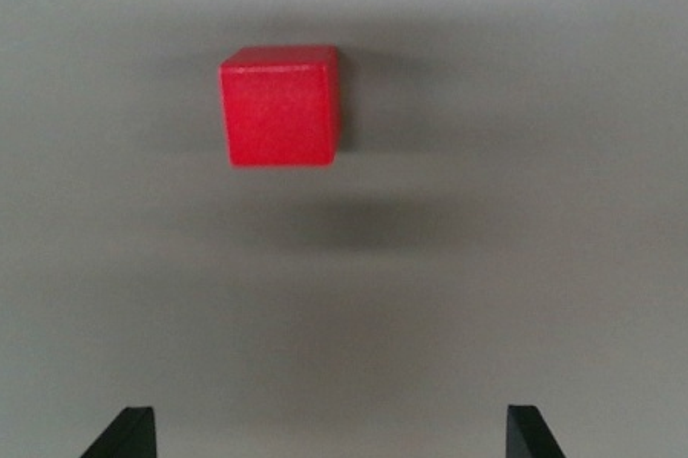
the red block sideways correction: 3.0 cm to the left
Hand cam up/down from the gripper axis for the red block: Up
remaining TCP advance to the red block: 11.3 cm
